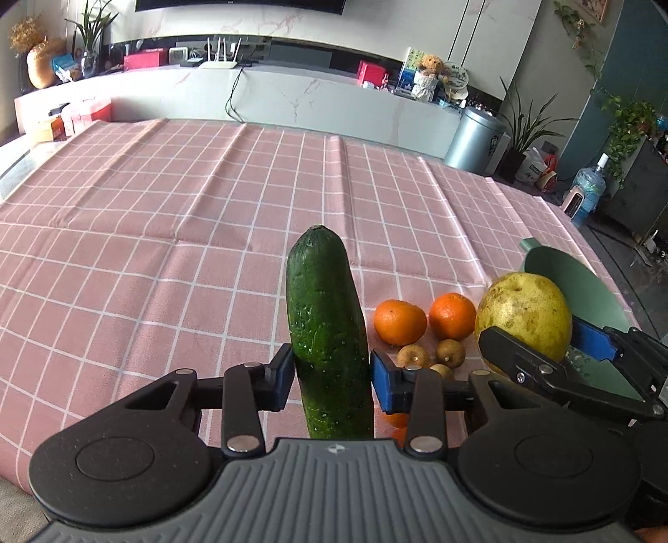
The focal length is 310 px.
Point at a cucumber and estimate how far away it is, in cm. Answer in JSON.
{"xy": [325, 319], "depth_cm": 12.2}
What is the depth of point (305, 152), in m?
0.479
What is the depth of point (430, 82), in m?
1.492
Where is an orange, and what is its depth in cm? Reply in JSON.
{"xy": [400, 323], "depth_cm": 23.9}
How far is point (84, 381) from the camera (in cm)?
17.0
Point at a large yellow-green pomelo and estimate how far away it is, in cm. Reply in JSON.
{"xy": [527, 306], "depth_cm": 13.8}
